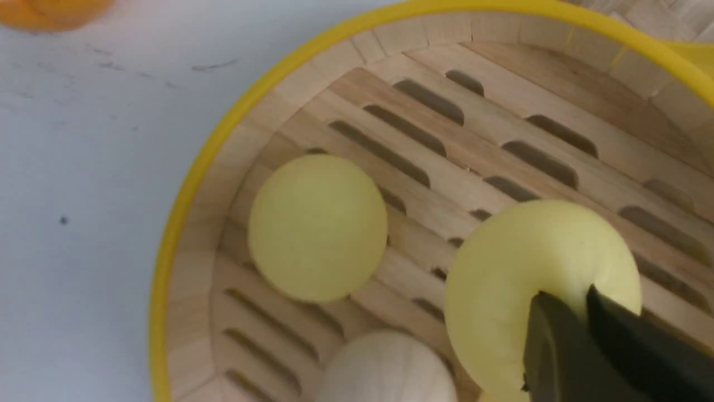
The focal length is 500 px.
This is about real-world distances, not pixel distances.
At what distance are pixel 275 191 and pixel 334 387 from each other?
0.255 feet

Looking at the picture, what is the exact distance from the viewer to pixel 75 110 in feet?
0.99

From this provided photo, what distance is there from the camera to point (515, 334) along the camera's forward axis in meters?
0.12

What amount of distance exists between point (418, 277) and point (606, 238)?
0.10 meters

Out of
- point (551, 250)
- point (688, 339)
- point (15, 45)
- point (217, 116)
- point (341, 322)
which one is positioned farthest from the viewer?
point (15, 45)

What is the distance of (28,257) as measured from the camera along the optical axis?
0.30m

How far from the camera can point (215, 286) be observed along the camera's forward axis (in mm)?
229

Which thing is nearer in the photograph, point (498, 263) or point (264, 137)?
point (498, 263)

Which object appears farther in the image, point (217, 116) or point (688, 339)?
point (217, 116)

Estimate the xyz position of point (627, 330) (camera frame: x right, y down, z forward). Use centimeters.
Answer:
(4.7, 2.2, 9.2)

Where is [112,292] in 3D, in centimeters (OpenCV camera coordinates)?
(-14.2, 4.6, 28.3)

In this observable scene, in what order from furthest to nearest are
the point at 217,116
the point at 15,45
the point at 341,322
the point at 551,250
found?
the point at 15,45, the point at 217,116, the point at 341,322, the point at 551,250

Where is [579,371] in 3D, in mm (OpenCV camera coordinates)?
(35, 27, 84)

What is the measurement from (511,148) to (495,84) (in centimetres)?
2.7

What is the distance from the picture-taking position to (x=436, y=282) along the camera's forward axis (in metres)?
0.21

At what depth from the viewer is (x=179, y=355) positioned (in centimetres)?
20.0

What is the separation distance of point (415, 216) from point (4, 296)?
260 millimetres

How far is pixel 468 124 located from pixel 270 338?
0.412ft

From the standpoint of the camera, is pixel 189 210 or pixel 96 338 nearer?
pixel 189 210

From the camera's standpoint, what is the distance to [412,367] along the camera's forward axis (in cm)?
18.2

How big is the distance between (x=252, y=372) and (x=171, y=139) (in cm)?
13.8

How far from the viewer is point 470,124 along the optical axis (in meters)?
0.21

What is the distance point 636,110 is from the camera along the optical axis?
19.0 cm
